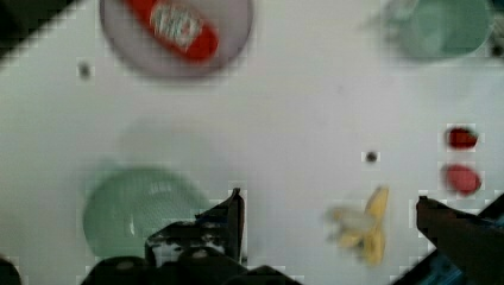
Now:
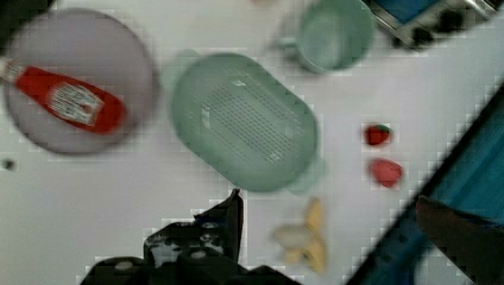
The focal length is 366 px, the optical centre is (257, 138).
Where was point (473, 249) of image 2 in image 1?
on the gripper
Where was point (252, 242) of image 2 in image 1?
hidden
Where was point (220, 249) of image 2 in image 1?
on the gripper
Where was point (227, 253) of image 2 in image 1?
on the gripper
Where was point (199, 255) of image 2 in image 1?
on the gripper
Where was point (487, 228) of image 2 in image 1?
on the gripper
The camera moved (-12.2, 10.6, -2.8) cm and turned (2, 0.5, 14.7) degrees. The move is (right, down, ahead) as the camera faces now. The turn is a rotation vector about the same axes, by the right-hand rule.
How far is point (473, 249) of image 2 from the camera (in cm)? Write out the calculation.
Same point in image 1: it moves with the camera, so can't triangulate
Estimated depth ≈ 12.9 cm
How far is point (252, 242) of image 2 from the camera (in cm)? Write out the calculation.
Same point in image 1: hidden, so can't triangulate
Estimated depth ≈ 63.5 cm
